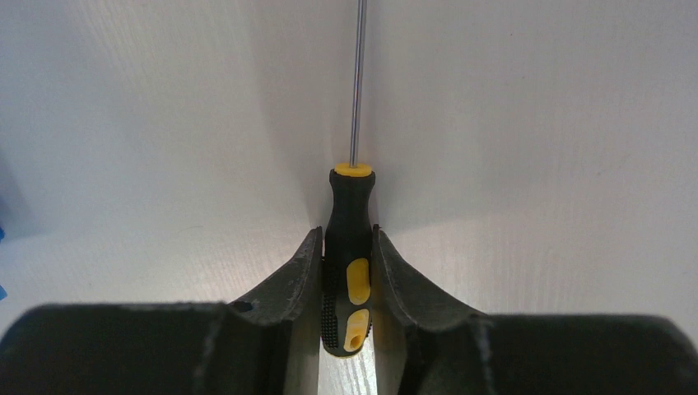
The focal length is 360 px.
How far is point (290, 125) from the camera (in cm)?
13.8
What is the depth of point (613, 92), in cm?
12.9
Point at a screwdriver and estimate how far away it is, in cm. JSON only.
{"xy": [345, 327], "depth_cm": 14.1}
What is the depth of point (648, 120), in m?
0.132
